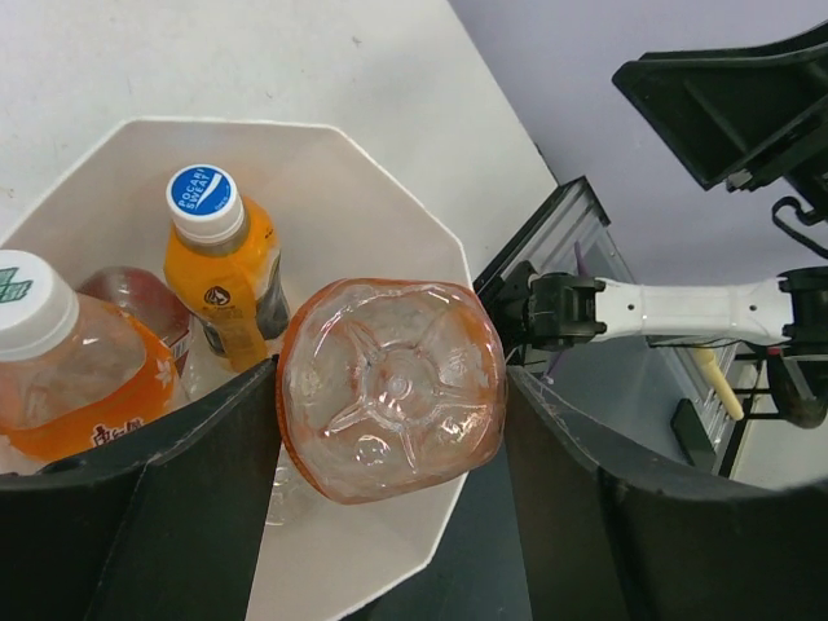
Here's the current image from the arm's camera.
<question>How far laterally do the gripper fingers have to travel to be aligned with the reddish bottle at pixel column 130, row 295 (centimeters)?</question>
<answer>Left by 14.4 cm.</answer>
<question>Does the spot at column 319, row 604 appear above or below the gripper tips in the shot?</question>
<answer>Below.</answer>
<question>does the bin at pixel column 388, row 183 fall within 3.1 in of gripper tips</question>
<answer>No.</answer>
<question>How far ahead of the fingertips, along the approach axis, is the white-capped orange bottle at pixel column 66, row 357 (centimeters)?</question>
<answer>1.2 cm.</answer>
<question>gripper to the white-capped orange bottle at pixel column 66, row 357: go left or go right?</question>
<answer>Left.</answer>
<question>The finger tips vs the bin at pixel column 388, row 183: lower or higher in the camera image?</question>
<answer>Lower.</answer>
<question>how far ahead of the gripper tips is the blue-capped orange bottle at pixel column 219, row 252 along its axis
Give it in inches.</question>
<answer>3.7 in.</answer>
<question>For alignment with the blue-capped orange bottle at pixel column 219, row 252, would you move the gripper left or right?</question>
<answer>Left.</answer>
